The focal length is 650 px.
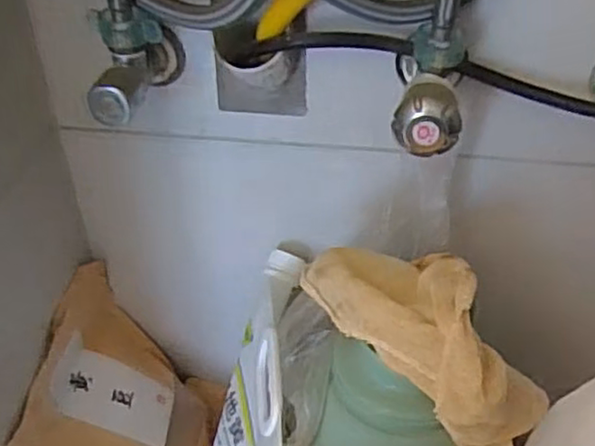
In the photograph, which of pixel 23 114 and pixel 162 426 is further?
pixel 162 426

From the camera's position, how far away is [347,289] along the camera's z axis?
1.280ft

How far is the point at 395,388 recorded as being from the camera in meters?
0.413

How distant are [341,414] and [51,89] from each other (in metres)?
0.300

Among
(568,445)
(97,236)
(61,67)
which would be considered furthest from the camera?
(97,236)

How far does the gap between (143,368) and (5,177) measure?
0.226 metres

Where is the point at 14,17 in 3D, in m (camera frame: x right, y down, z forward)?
(-0.178, -0.129, 0.420)

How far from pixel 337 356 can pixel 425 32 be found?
8.05 inches

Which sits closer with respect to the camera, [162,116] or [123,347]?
[162,116]

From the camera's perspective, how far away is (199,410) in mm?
611

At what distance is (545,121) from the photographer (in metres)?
0.455

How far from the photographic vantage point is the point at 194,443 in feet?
1.911

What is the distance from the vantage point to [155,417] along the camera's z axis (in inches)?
22.08

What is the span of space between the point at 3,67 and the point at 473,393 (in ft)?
1.130

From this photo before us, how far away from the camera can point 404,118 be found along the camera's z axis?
36.4 centimetres

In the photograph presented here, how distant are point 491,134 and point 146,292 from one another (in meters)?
0.328

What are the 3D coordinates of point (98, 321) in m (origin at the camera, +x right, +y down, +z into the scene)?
(-0.170, 0.085, 0.556)

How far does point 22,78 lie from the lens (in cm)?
43.6

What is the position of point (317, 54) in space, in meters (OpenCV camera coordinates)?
(0.013, -0.112, 0.443)

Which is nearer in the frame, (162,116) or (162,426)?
(162,116)

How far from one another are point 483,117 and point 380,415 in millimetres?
211

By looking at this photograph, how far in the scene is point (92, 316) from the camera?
54.9 cm

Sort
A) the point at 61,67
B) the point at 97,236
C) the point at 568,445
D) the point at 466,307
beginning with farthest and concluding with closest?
the point at 97,236, the point at 61,67, the point at 568,445, the point at 466,307
